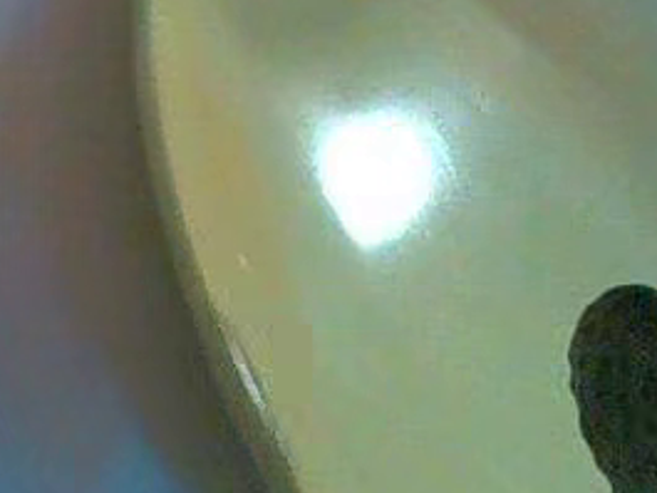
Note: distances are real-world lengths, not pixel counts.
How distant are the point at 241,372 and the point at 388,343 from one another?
0.037m

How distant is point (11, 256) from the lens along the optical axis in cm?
11.5

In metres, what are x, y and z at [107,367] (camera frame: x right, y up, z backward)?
(-0.026, -0.015, -0.118)

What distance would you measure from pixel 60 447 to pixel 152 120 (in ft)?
0.134

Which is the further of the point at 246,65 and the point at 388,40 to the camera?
the point at 388,40

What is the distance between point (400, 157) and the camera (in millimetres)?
174

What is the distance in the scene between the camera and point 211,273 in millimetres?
118

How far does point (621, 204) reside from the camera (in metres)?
0.221

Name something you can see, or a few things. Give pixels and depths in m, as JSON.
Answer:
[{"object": "green plate", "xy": [477, 221], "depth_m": 0.182}]

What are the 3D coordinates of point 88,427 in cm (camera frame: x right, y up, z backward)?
(-2.7, -2.1, -11.3)

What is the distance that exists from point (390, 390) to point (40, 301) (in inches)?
1.98

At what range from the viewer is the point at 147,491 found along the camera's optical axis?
0.378 feet

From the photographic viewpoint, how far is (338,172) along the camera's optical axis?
15.9 centimetres

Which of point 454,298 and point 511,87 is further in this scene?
point 511,87

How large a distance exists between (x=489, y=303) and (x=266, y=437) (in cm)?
6.7

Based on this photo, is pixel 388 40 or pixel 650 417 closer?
pixel 650 417

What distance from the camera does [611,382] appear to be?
0.104 meters

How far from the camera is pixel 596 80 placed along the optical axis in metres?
0.233
